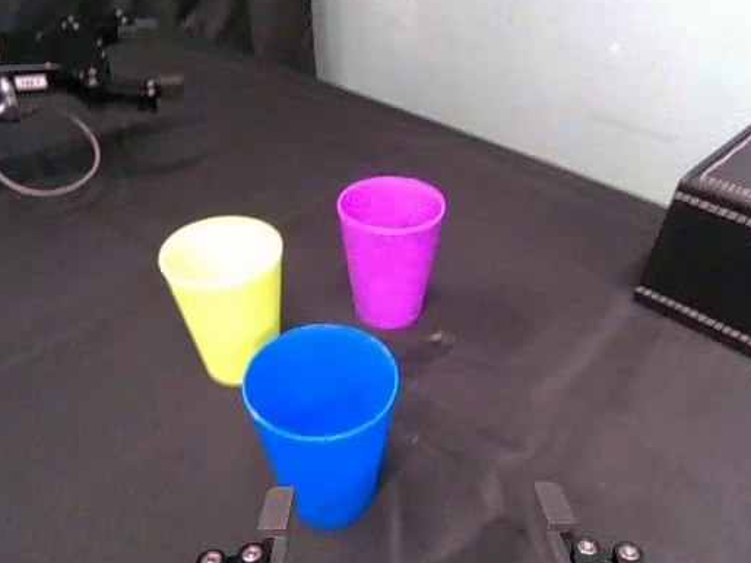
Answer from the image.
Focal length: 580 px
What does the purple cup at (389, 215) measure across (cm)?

5.3

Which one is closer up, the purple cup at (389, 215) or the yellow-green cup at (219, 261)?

yellow-green cup

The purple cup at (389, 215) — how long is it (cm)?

9.6

